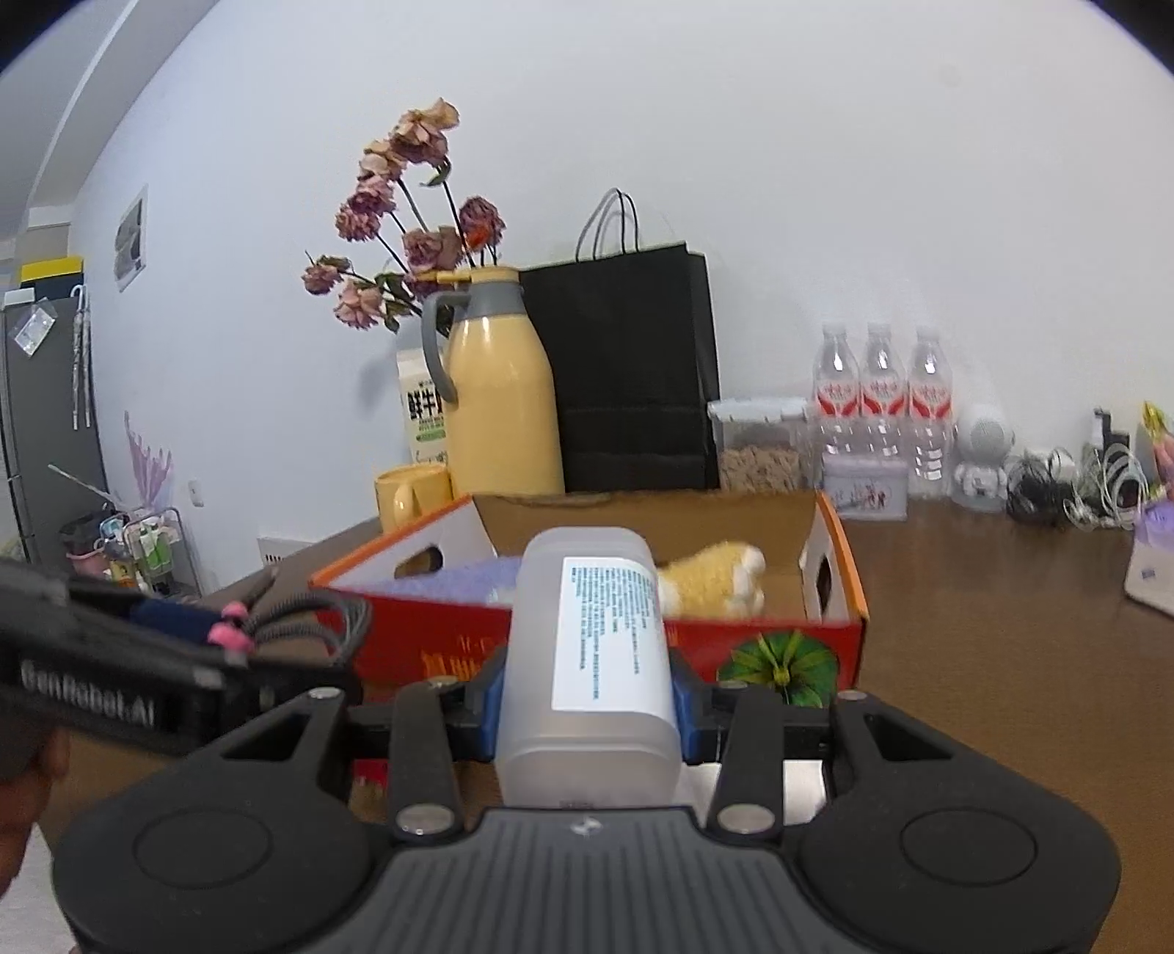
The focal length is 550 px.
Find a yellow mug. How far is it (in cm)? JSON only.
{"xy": [412, 500], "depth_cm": 59.4}
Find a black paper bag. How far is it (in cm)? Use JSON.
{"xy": [632, 368], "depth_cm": 65.9}
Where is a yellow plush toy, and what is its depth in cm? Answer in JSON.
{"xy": [720, 580], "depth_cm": 31.5}
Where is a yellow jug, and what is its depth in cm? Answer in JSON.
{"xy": [500, 412], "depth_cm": 60.0}
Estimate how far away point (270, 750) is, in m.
0.072
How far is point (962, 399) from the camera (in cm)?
58.5
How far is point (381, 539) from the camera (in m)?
0.396
